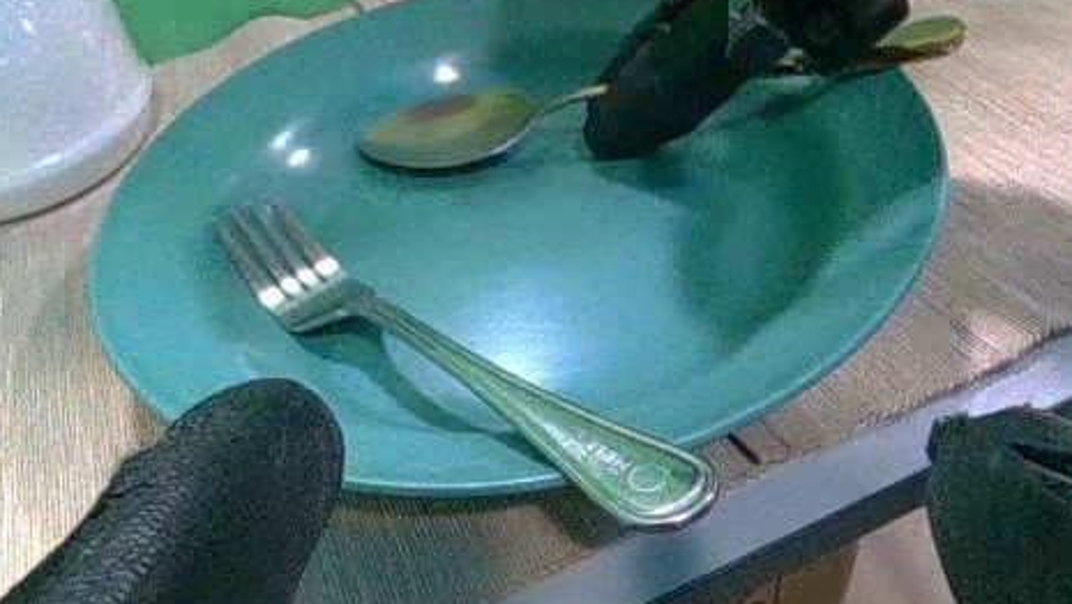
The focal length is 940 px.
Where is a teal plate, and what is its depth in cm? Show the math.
Pixel: (731, 296)
Edge pixels: (104, 350), (931, 115)
Size in pixels = √((931 − 104)² + (350 − 115)²) = 860 px
True size ≈ 21.6 cm
Distance = focal length × true size ÷ size in pixels = 940 × 21.6 ÷ 860 = 23.6 cm
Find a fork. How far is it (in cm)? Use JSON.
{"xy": [446, 358], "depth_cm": 21.4}
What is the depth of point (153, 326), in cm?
24.0
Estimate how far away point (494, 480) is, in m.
0.186
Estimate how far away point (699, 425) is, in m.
0.204
